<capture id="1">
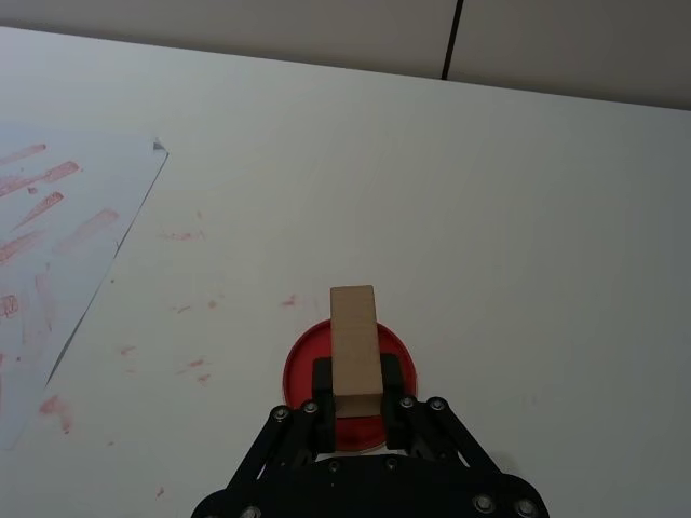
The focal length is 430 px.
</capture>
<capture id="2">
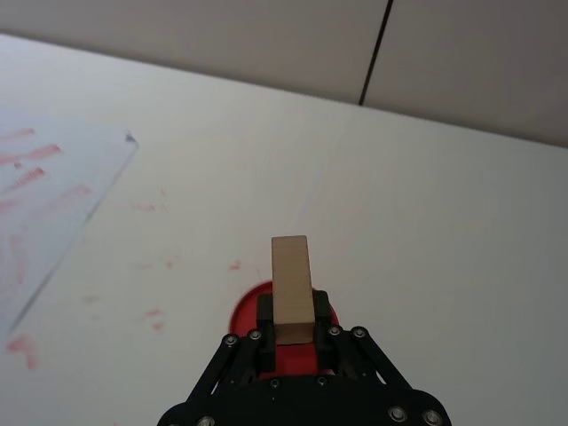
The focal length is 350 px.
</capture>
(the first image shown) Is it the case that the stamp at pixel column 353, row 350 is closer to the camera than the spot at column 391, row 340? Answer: Yes.
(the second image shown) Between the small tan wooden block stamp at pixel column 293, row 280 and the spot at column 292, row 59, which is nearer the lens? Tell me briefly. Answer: The closer one is the small tan wooden block stamp at pixel column 293, row 280.
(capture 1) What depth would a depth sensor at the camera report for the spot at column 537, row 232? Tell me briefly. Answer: Looks like 0.264 m.
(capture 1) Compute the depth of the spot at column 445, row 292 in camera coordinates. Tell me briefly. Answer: 0.241 m or so.
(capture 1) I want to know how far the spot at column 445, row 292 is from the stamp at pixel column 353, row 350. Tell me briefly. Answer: It comes to 0.096 m.
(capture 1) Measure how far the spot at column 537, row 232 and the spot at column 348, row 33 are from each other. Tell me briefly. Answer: Roughly 0.210 m.
